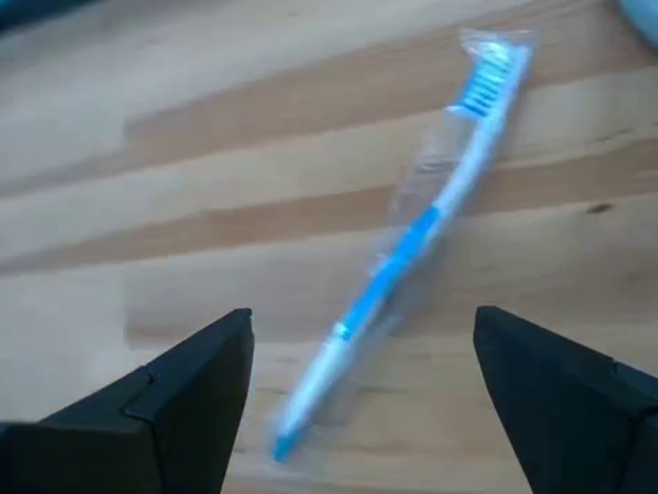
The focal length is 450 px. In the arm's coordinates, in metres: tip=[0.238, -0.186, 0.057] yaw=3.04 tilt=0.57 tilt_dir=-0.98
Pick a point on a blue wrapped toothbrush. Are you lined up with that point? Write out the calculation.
Blue wrapped toothbrush: at (410, 247)
Going straight down, the gripper lands at: (424, 305)
Gap right in the image ≈ -0.004 m
Gap up in the image ≈ 0.023 m
Image right, in the arm's axes = (cos(yaw), sin(yaw)) = (cos(3.04), sin(3.04)) = (-0.995, 0.101)
Image up, in the arm's axes = (-sin(yaw), cos(yaw)) = (-0.101, -0.995)
Move = gap right × image right + gap up × image up = -0.004 × (-0.995, 0.101) + 0.023 × (-0.101, -0.995) = (0.002, -0.023) m
New position = tip + move = (0.238, -0.186) + (0.002, -0.023) = (0.240, -0.209) m
Distance to move = √(0.002² + (-0.023)²) = 0.023 m
Lined up (within 0.02 m)? 0.023 ≥ 0.02, so no
